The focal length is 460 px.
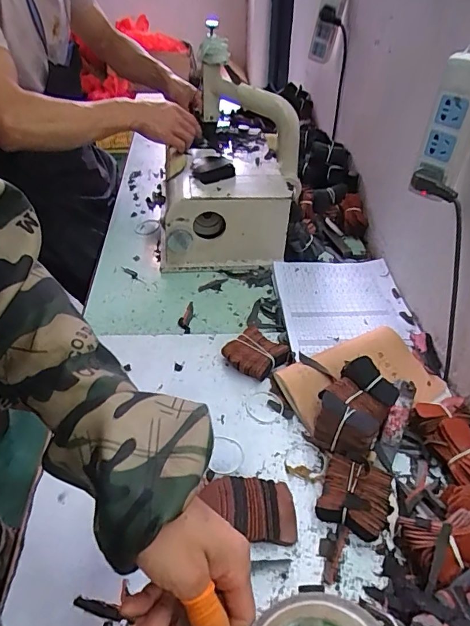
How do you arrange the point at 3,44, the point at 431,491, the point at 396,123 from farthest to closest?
1. the point at 396,123
2. the point at 3,44
3. the point at 431,491

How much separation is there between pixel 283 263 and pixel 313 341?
0.206 metres

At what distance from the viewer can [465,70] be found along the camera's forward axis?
497 millimetres

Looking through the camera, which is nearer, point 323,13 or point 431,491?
point 431,491

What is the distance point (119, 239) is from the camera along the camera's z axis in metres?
0.917

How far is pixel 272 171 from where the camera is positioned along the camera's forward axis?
85.5 centimetres

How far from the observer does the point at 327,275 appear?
83.1cm

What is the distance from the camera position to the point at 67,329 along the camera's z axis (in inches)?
12.71

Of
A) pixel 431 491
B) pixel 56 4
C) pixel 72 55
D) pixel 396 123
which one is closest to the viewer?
pixel 431 491

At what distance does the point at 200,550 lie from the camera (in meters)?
0.273

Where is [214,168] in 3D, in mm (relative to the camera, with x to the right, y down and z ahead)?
(-37, -262, 826)

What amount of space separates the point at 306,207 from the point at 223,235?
23.6 centimetres

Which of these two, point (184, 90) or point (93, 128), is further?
point (184, 90)

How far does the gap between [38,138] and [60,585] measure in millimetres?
621

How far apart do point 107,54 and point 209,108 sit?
12.09 inches

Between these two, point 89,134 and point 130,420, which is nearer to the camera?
point 130,420

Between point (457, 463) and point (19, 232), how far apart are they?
517 millimetres

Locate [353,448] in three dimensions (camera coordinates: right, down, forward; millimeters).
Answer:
(137, 157, 534)

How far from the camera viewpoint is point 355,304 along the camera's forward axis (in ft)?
2.542

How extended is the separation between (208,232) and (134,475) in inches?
24.26

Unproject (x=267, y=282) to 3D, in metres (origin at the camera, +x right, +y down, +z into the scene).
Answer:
(0.059, -0.055, 0.830)

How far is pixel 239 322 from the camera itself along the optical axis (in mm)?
755

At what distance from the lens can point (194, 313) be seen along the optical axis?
0.767m
